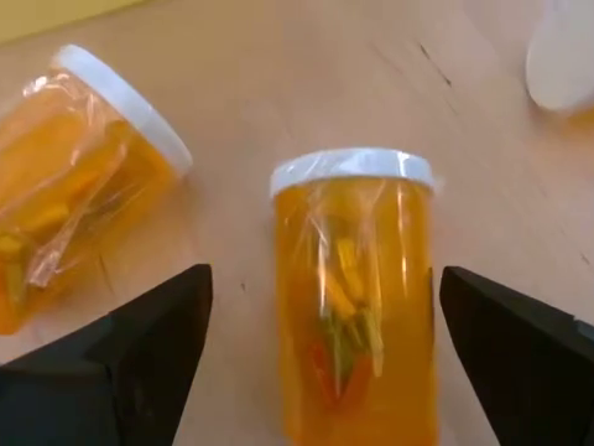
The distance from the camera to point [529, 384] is 7.4 cm.
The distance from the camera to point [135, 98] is 9.7 cm.
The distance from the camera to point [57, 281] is 10.0 cm.
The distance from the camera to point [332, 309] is 9.2 cm.
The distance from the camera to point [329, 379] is 9.2 cm.
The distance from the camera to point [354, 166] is 9.5 cm.
